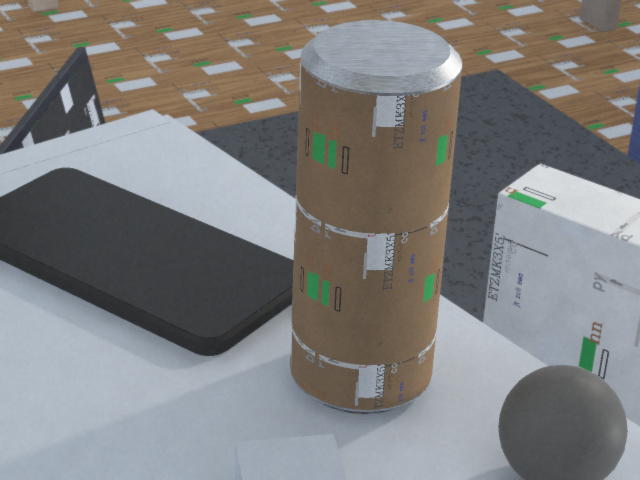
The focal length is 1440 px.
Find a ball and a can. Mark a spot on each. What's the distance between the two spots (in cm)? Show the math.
Ball: pixel (562, 425), depth ≈ 46.4 cm
Can: pixel (371, 211), depth ≈ 47.3 cm
Gap across the image ≈ 9.2 cm
Depth gap = 47.3 - 46.4 = 0.9 cm
Total distance = √(gap across the image² + depth gap²) = √(9.2² + 0.9²) = 9.2 cm
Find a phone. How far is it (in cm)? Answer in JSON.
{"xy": [143, 260], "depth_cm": 58.9}
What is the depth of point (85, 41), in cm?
342.2
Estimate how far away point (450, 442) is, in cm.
51.0
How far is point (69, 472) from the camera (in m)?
0.488
